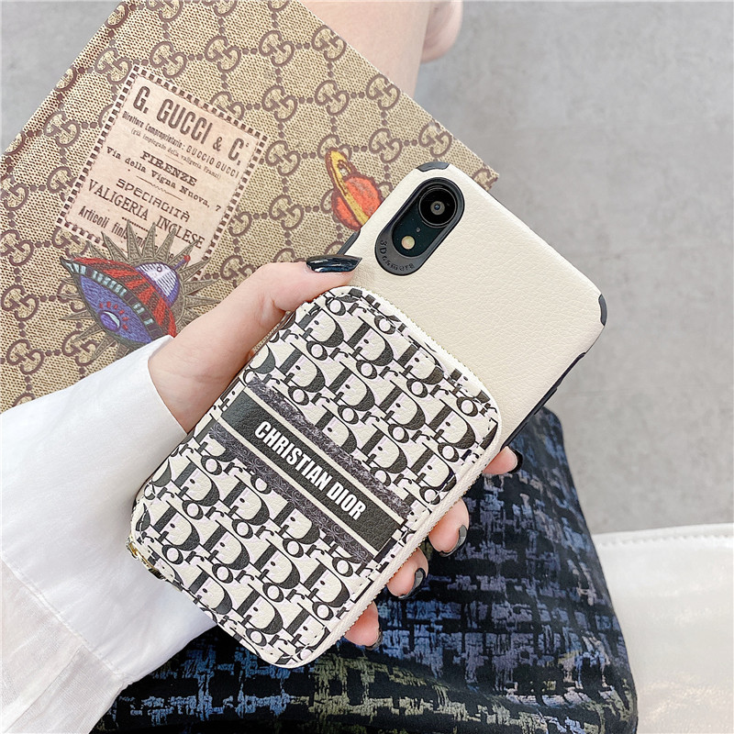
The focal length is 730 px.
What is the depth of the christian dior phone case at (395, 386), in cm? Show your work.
Edge pixels: (531, 229), (202, 611)
True span ≈ 16.1 cm
Apparent span = √((531 - 202)² + (611 - 229)²) = 504 px
Depth = focal length × true span / apparent span = 730 × 16.1 / 504 = 23.3 cm
